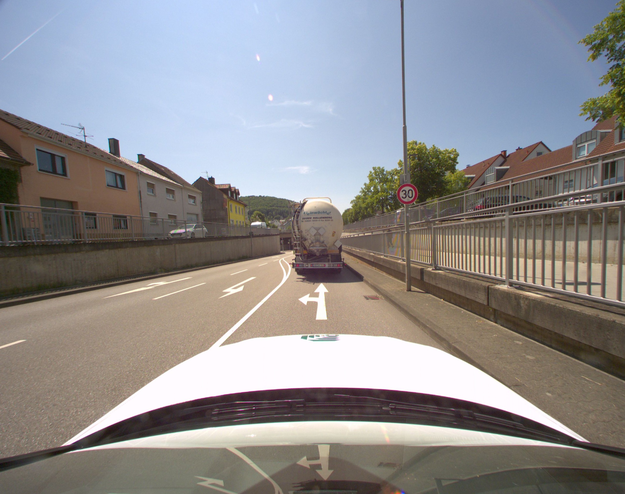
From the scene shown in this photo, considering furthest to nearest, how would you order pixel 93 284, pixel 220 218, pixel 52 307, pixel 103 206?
pixel 220 218 → pixel 103 206 → pixel 93 284 → pixel 52 307

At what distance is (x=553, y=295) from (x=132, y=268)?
1541cm

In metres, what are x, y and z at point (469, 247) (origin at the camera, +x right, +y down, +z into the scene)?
(3.05, 0.04, 4.66)

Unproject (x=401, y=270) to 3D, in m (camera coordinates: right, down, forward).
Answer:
(2.97, 0.86, 8.23)

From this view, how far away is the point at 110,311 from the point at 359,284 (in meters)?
7.66

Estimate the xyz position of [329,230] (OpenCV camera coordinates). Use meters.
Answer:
(0.60, -0.67, 10.72)

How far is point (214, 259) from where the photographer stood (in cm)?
2129

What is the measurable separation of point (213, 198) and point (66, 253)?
3872cm

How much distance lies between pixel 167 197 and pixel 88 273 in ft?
67.1

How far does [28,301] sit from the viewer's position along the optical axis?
6.84 meters

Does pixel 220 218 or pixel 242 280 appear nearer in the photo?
pixel 242 280

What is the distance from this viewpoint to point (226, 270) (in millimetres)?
16050

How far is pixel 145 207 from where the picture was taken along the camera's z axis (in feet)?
75.0

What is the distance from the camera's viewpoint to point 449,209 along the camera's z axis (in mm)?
11885

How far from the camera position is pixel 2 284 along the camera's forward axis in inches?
280

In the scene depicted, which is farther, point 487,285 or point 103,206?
point 103,206

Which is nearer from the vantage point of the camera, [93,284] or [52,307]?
[52,307]

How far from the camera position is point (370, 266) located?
45.5 ft

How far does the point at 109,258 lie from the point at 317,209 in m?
9.85

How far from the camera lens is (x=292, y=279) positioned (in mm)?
10665

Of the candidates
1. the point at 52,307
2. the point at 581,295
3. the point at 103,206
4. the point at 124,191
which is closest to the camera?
the point at 581,295

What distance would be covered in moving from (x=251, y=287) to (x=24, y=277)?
23.7 ft

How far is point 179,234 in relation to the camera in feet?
53.7
